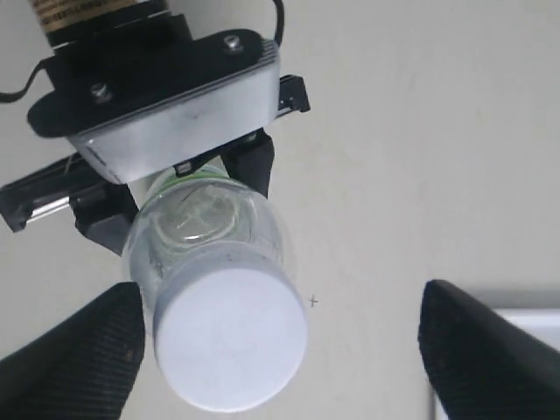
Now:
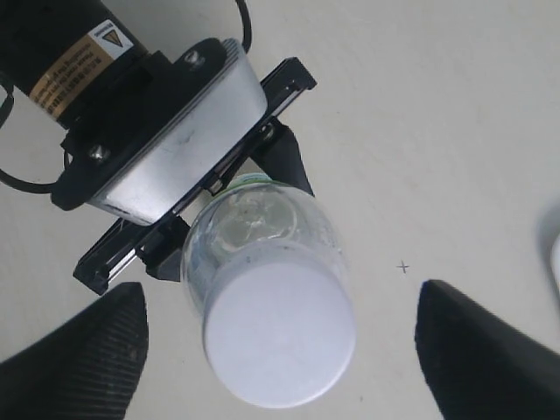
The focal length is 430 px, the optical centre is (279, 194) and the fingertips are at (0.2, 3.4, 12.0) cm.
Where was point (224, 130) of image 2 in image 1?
[230, 122]
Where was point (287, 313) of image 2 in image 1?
[246, 321]
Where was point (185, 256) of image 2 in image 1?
[136, 231]
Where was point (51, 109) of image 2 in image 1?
[47, 20]
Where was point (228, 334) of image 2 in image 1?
[184, 328]
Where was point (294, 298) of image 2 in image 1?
[257, 308]
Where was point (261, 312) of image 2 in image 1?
[222, 314]
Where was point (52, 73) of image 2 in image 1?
out of view
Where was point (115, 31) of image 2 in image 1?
out of view
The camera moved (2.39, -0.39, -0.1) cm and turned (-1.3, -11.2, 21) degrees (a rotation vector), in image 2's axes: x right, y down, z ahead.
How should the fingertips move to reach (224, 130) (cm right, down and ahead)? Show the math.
Same point in image 1: (230, 122)
Lens distortion: small
With the camera's turn undone = (230, 122) rotated by (1.3, 11.2, -21) degrees = (288, 120)
Shift in x = 288 - 224 = 64 px
Pixels from centre = 288 - 279 = 9 px
Depth = (focal length * move right - pixels from centre * move ahead) / shift = (430 * 2.39 - 9 * (-0.1)) / 64 = (1027.7 - (-0.9)) / 64 = 1028.6 / 64 = 16.1 cm
Right of the camera = (x - centre x) * depth / focal length = (224 - 279) * 16.1 / 430 = -2.1 cm
Down from the camera = (y - centre y) * depth / focal length = (130 - 194) * 16.1 / 430 = -2.4 cm
From the fingertips = (right, down, depth) - fingertips = (-2.1, -2.4, 16.1) - (0.2, 3.4, 12.0) = (-2.3, -5.8, 4.1) cm
Is that point where the fingertips would close? no
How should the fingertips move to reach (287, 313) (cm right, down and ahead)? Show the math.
Same point in image 1: (246, 321)
Lens distortion: small
With the camera's turn undone = (246, 321) rotated by (1.3, 11.2, -21) degrees = (375, 300)
Shift in x = 375 - 287 = 88 px
Pixels from centre = 375 - 279 = 96 px
Depth = (focal length * move right - pixels from centre * move ahead) / shift = (430 * 2.39 - 96 * (-0.1)) / 88 = (1027.7 - (-9.6)) / 88 = 1037.3 / 88 = 11.8 cm
Right of the camera = (x - centre x) * depth / focal length = (287 - 279) * 11.8 / 430 = 0.2 cm
Down from the camera = (y - centre y) * depth / focal length = (313 - 194) * 11.8 / 430 = 3.3 cm
From the fingertips = (right, down, depth) - fingertips = (0.2, 3.3, 11.8) - (0.2, 3.4, 12.0) = (0.0, -0.1, -0.2) cm
Is that point where the fingertips would close? yes
